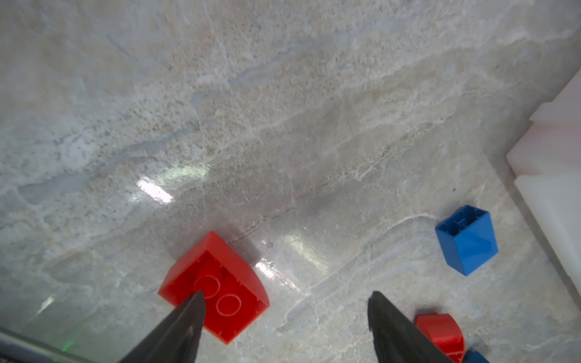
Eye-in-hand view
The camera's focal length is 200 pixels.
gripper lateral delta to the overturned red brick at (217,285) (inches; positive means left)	+1.4
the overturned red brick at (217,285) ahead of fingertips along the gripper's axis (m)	0.007
